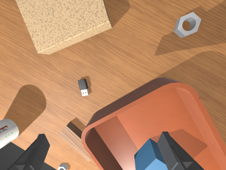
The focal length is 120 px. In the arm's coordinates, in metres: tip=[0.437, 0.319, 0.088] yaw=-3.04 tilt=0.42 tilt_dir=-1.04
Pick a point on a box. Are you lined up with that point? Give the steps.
Box: pixel (62, 18)
Spot straight below the gripper: (114, 100)
Gap right in the picture ≈ -0.072 m
Gap up in the picture ≈ 0.130 m
Picture right, in the arm's axes = (cos(yaw), sin(yaw)) = (cos(-3.04), sin(-3.04)) = (-0.995, -0.101)
Picture up, in the arm's axes = (-sin(yaw), cos(yaw)) = (0.101, -0.995)
Move = gap right * picture right + gap up * picture up = -0.072 * (-0.995, -0.101) + 0.130 * (0.101, -0.995) = (0.085, -0.122) m
New position = tip + move = (0.437, 0.319) + (0.085, -0.122) = (0.522, 0.197) m
Distance to move = sqrt(0.085^2 + (-0.122)^2) = 0.149 m
Lined up (within 0.02 m)? 0.149 >= 0.02, so no
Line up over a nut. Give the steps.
Nut: pixel (193, 23)
Spot straight below the gripper: (114, 100)
Gap right in the picture ≈ 0.110 m
Gap up in the picture ≈ 0.118 m
Picture right, in the arm's axes = (cos(yaw), sin(yaw)) = (cos(-3.04), sin(-3.04)) = (-0.995, -0.101)
Picture up, in the arm's axes = (-sin(yaw), cos(yaw)) = (0.101, -0.995)
Move = gap right * picture right + gap up * picture up = 0.110 * (-0.995, -0.101) + 0.118 * (0.101, -0.995) = (-0.098, -0.129) m
New position = tip + move = (0.437, 0.319) + (-0.098, -0.129) = (0.339, 0.190) m
Distance to move = sqrt((-0.098)^2 + (-0.129)^2) = 0.162 m
Lined up before the move (within 0.02 m)? 0.162 >= 0.02, so no
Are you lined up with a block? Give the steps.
Block: pixel (74, 139)
Spot straight below the gripper: (114, 100)
Gap right in the picture ≈ -0.077 m
Gap up in the picture ≈ -0.079 m
Picture right, in the arm's axes = (cos(yaw), sin(yaw)) = (cos(-3.04), sin(-3.04)) = (-0.995, -0.101)
Picture up, in the arm's axes = (-sin(yaw), cos(yaw)) = (0.101, -0.995)
Move = gap right * picture right + gap up * picture up = -0.077 * (-0.995, -0.101) + (-0.079) * (0.101, -0.995) = (0.069, 0.086) m
New position = tip + move = (0.437, 0.319) + (0.069, 0.086) = (0.506, 0.405) m
Distance to move = sqrt(0.069^2 + 0.086^2) = 0.110 m
Lined up (within 0.02 m)? 0.110 >= 0.02, so no
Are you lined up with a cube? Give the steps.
Cube: pixel (152, 167)
Spot straight below the gripper: (114, 100)
Gap right in the picture ≈ 0.063 m
Gap up in the picture ≈ -0.089 m
Picture right, in the arm's axes = (cos(yaw), sin(yaw)) = (cos(-3.04), sin(-3.04)) = (-0.995, -0.101)
Picture up, in the arm's axes = (-sin(yaw), cos(yaw)) = (0.101, -0.995)
Move = gap right * picture right + gap up * picture up = 0.063 * (-0.995, -0.101) + (-0.089) * (0.101, -0.995) = (-0.072, 0.082) m
New position = tip + move = (0.437, 0.319) + (-0.072, 0.082) = (0.365, 0.401) m
Distance to move = sqrt((-0.072)^2 + 0.082^2) = 0.109 m
Lined up (within 0.02 m)? 0.109 >= 0.02, so no
